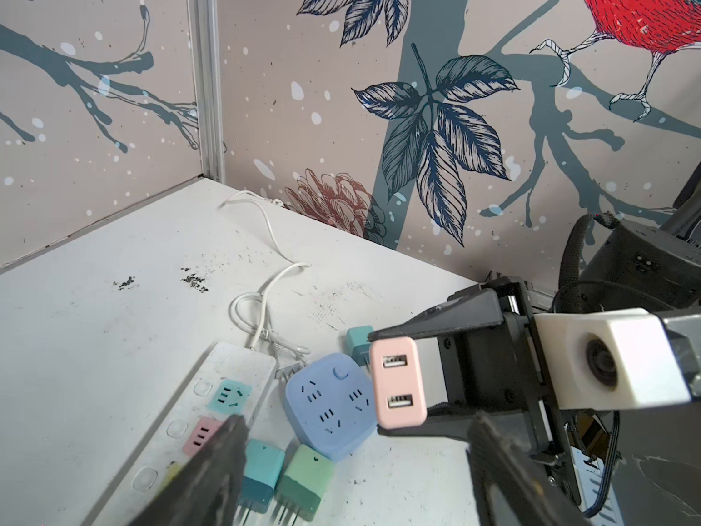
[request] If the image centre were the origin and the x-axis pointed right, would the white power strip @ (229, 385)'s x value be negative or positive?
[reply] Negative.
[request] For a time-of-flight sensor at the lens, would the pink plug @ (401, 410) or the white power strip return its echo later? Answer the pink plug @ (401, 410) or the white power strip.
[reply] The white power strip.
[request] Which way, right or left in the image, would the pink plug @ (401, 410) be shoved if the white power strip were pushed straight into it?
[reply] Right.
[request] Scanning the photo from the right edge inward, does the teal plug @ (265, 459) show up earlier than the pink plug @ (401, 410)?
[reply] No.
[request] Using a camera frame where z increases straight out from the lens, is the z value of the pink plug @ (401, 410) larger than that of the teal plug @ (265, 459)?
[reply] No.
